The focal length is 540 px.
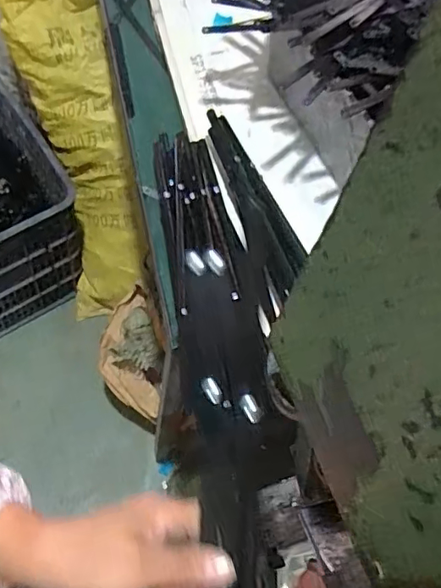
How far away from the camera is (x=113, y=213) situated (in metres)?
1.408

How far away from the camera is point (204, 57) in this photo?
1006mm

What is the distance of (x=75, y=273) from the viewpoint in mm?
1489

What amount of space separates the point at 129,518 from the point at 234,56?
872mm

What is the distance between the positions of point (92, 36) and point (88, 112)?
17.4 centimetres

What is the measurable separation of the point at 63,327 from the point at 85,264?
0.740 ft

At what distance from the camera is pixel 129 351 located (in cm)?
119.5

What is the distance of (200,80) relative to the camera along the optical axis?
959 millimetres

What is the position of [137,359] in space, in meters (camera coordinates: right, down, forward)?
(-0.195, 0.153, 1.180)

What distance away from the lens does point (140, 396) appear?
1.253 metres

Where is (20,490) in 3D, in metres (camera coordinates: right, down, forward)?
(-0.140, 0.137, 0.343)

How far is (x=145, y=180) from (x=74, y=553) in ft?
2.072

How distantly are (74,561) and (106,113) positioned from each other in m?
1.178

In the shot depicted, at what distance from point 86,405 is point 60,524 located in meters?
1.165

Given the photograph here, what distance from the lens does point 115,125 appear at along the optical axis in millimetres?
1301

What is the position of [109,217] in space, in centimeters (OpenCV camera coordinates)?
(-30.3, -19.0, 141.4)

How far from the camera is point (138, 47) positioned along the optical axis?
1.020 meters

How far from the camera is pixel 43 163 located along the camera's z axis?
148.9cm
